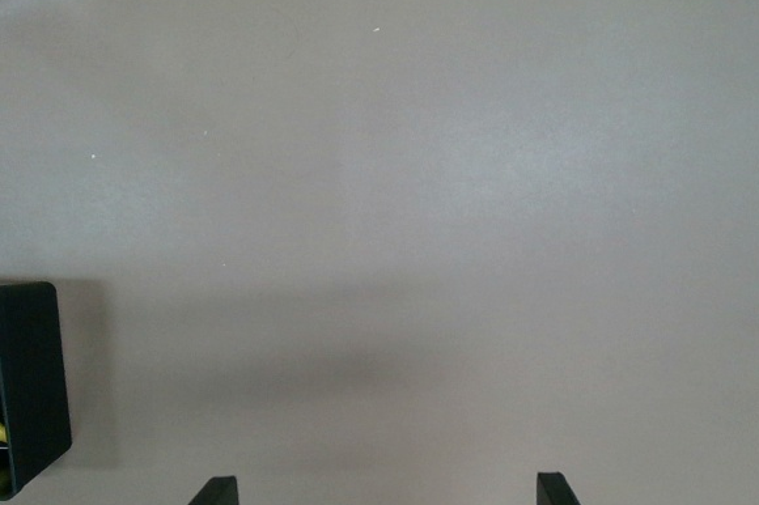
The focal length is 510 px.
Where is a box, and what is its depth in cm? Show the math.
Pixel: (29, 377)
Edge pixels: (36, 281), (36, 475)
Span in the image = 475 - 281 = 194 px
Actual span ≈ 22.5 cm
Distance from the camera = focal length · actual span / span in the image = 510 · 22.5 / 194 = 59.1 cm
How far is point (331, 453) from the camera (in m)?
0.650
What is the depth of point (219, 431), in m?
0.651
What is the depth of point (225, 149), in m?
0.589
